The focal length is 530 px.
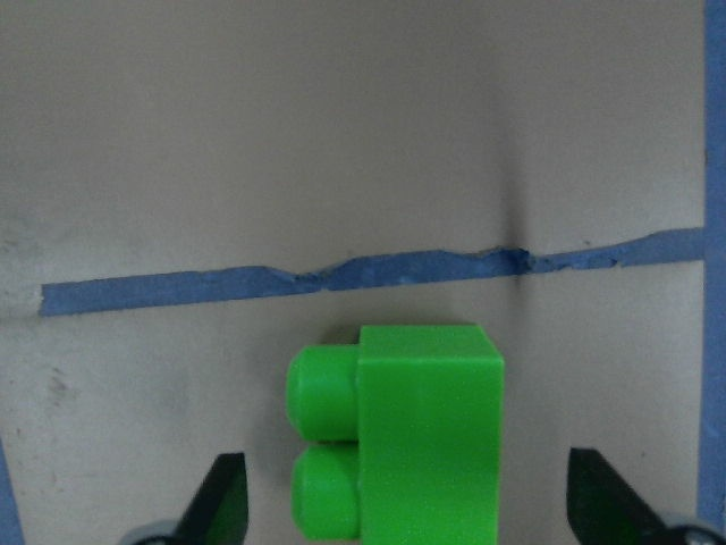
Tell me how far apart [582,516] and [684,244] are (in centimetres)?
8.9

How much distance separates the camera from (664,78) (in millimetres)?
156

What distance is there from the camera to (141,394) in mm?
174

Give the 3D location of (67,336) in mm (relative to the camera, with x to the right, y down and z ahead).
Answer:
(-96, 21, 170)

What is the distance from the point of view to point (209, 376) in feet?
0.565

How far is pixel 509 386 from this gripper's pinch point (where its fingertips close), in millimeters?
43

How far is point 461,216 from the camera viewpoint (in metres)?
0.163

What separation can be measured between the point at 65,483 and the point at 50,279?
71 mm

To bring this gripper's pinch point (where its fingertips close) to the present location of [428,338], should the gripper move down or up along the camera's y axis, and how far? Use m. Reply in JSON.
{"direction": "up", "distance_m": 0.038}

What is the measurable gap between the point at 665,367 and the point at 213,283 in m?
0.148

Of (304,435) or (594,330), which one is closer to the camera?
(304,435)

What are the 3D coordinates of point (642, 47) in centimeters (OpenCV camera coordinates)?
(8.1, -6.6, 15.4)

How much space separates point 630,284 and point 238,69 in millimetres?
137

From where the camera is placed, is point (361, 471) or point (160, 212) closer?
point (361, 471)

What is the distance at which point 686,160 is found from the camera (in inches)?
6.29

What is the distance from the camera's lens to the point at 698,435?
0.176m

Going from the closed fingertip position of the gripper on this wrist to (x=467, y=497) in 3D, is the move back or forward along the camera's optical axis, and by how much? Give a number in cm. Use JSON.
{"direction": "back", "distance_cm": 1.8}

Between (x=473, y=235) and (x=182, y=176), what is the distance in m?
0.091

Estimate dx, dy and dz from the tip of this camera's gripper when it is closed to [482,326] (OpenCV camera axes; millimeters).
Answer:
(26, -40, 9)

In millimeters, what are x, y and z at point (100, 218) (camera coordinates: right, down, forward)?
(-82, -17, 163)

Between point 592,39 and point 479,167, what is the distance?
0.160ft

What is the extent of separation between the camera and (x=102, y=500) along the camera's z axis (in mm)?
181

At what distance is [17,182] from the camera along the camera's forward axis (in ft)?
0.529

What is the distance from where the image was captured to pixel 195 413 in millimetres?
175

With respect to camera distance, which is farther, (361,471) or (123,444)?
(123,444)
